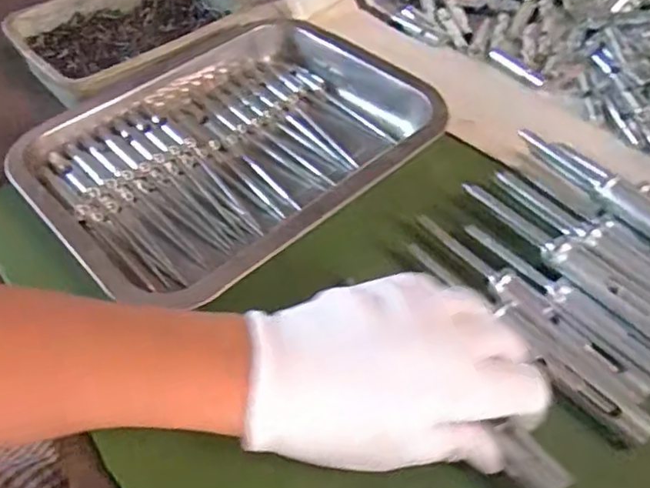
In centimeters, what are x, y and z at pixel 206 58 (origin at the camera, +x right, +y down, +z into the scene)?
(-9.2, -14.5, 46.1)

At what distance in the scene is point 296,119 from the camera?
0.454 meters

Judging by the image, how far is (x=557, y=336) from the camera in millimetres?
339

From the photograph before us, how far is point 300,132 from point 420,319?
217 millimetres

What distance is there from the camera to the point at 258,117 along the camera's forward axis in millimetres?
443

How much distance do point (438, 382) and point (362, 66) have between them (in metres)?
0.273

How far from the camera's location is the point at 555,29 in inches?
20.83

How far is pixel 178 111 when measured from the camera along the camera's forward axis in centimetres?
43.4

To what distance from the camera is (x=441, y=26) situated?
0.520 metres

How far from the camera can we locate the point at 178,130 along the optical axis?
420 millimetres

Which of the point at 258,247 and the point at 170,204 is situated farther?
the point at 170,204

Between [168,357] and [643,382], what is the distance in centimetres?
23.3

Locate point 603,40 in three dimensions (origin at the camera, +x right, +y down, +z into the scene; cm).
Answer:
(21.6, -16.2, 51.6)

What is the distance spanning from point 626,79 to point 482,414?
0.329 metres

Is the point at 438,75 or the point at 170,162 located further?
the point at 438,75

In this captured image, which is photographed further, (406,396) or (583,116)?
(583,116)

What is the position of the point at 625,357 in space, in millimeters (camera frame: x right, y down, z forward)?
(148, 56, 335)

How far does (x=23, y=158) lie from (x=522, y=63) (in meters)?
0.383

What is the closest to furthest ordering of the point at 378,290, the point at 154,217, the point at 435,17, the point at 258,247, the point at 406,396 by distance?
the point at 406,396, the point at 378,290, the point at 258,247, the point at 154,217, the point at 435,17

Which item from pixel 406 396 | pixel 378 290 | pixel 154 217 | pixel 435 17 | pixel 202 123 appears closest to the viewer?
pixel 406 396

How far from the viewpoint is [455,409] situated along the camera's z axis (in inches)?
10.21

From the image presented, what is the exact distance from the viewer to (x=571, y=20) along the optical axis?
0.534 meters
